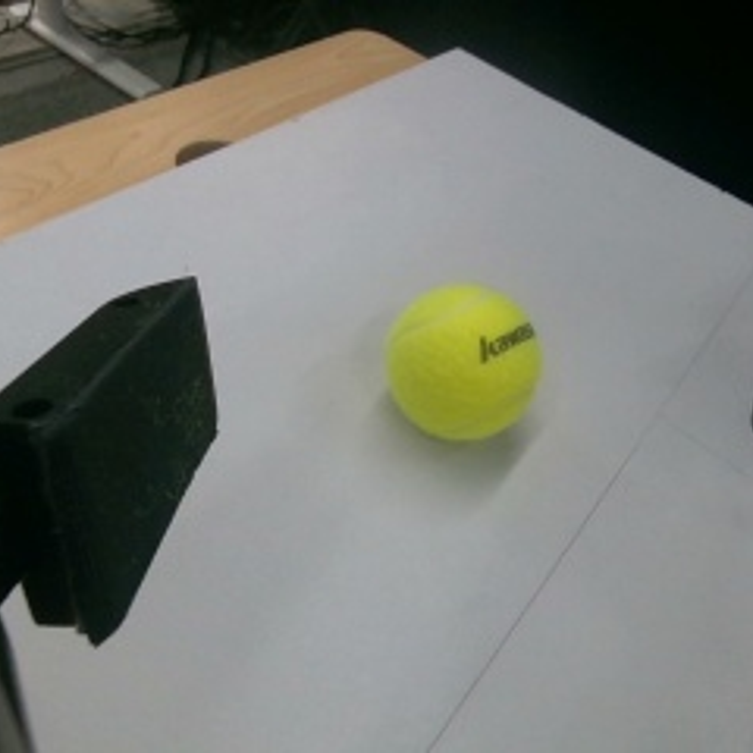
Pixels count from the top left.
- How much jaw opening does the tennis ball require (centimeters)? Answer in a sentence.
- My estimate is 6.3 cm.
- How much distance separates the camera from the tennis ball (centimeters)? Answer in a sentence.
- The camera is 26.4 cm from the tennis ball.
